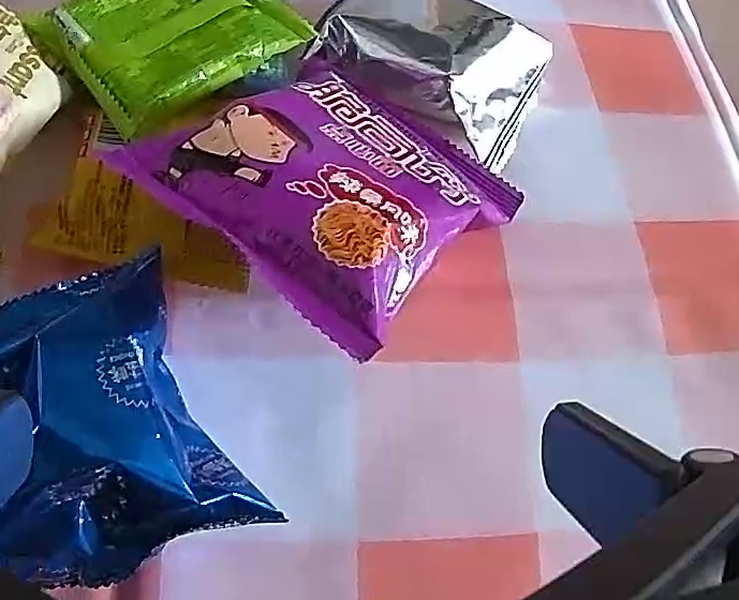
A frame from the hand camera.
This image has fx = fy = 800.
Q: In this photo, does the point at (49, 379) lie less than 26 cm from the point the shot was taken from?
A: yes
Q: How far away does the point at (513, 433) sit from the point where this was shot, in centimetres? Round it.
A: It's 24 cm away.
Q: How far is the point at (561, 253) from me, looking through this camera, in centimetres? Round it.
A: I'd say 28 cm.
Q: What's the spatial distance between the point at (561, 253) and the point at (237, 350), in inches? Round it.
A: I get 5 in.
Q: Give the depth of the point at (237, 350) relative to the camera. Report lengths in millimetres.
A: Maybe 243 mm.
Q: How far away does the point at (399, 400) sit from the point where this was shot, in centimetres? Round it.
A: About 24 cm from the camera.
